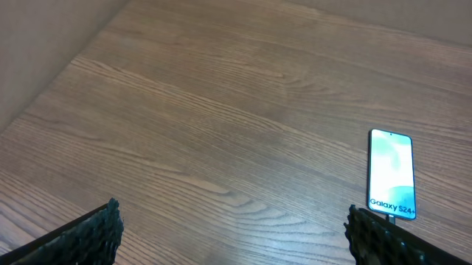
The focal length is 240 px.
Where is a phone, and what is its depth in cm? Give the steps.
Position in the image: (392, 199)
Edge pixels: (369, 174), (413, 174)
Size in pixels = 413 − 369 = 44 px
Physical size ≈ 7.8 cm
Depth = focal length × physical size / size in pixels = 240 × 7.8 / 44 = 42.5 cm
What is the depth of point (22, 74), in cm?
47.4
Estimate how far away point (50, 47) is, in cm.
51.0
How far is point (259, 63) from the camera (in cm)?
54.7
